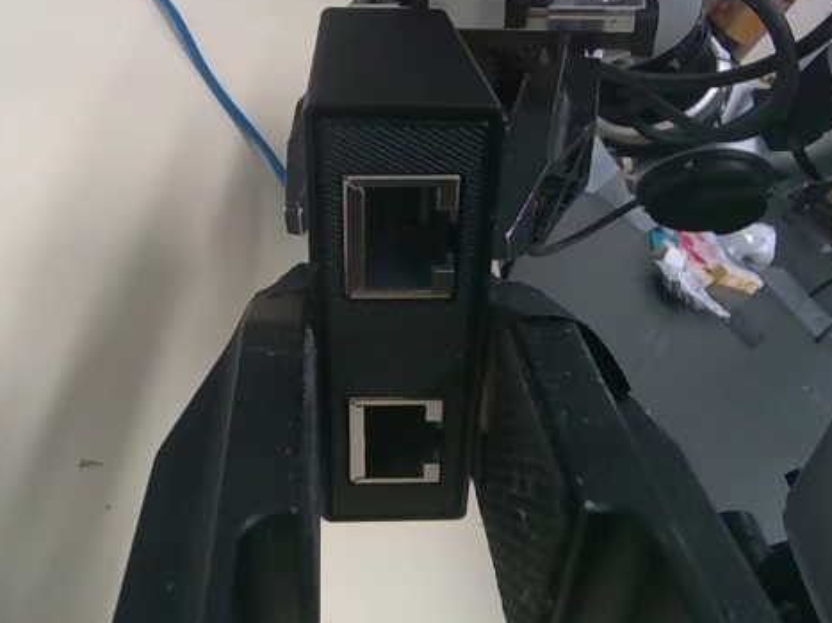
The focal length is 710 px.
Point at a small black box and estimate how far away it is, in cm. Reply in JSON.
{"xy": [405, 114], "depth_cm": 7.6}
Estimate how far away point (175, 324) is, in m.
0.244
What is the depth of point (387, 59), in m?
0.090
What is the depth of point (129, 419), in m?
0.211
